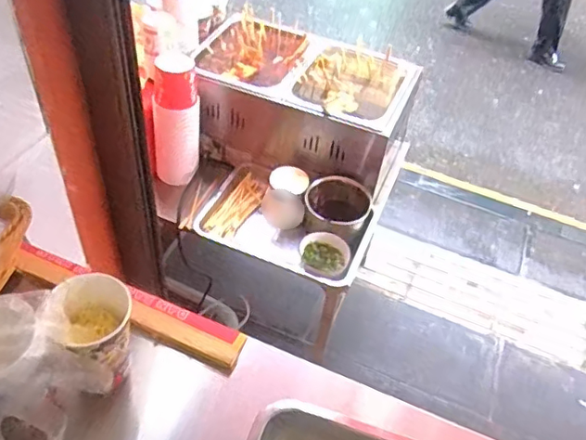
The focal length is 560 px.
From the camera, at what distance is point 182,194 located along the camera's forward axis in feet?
4.430

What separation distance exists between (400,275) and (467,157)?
891mm

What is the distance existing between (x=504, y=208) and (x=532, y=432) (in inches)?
31.82

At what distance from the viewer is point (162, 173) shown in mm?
1340

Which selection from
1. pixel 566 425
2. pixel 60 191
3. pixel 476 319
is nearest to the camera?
pixel 60 191

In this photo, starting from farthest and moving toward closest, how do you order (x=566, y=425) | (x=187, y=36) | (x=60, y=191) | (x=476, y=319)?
(x=476, y=319)
(x=566, y=425)
(x=187, y=36)
(x=60, y=191)

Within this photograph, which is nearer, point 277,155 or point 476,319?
point 277,155

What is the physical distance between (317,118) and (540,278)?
1.168 m

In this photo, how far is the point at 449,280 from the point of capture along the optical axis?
75.41 inches

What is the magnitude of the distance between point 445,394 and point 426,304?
0.950ft

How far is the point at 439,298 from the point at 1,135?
151.2cm

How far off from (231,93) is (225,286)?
605mm

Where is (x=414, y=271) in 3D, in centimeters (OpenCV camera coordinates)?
(41.8, 17.8, 193.1)

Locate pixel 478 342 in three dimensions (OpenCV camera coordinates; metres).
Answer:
(0.595, 0.390, 1.789)

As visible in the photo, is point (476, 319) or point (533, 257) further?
point (533, 257)

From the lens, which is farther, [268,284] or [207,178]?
[268,284]

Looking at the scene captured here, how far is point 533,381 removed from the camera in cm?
172.5

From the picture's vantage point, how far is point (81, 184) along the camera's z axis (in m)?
0.887

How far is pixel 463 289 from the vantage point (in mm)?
1901

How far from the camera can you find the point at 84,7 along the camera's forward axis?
73.4 cm

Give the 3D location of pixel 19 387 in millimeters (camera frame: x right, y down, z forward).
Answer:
(-242, 148, 495)

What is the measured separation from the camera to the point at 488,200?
2119mm

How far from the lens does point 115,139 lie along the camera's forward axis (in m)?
0.861
